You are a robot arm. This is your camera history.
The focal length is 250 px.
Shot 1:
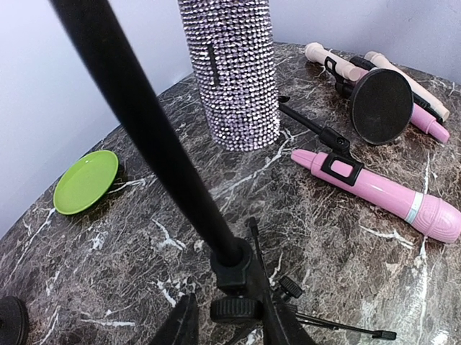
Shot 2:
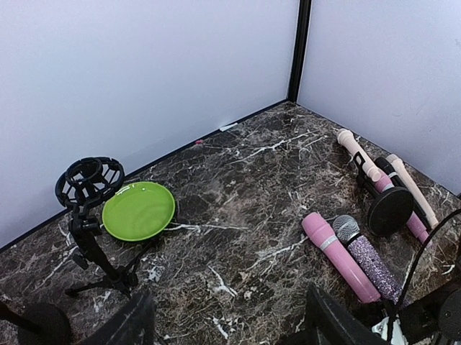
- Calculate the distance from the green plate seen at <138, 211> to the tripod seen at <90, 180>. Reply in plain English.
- ~22.1 cm
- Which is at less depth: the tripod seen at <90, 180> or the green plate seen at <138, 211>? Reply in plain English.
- The tripod is closer to the camera.
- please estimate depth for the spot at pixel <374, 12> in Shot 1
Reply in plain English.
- About 46.8 cm from the camera.
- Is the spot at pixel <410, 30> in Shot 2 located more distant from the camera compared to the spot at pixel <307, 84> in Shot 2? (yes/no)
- No
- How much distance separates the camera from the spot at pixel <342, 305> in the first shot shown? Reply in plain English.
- It's 20.0 cm away.
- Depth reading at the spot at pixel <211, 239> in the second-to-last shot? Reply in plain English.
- Close to 8.0 cm.
